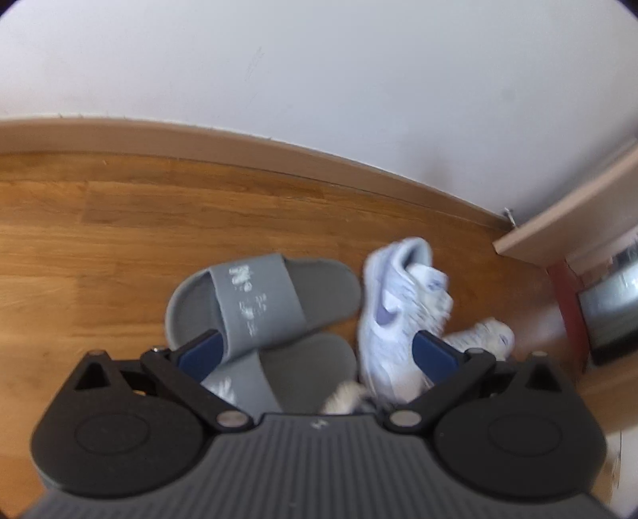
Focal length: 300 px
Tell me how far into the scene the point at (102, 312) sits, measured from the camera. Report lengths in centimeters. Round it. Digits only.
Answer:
22
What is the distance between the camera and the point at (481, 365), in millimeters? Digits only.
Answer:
80
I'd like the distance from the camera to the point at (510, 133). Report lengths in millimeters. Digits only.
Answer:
422
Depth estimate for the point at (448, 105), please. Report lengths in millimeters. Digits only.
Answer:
359
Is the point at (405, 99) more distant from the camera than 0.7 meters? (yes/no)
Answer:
no
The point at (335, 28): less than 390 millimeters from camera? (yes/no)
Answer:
yes
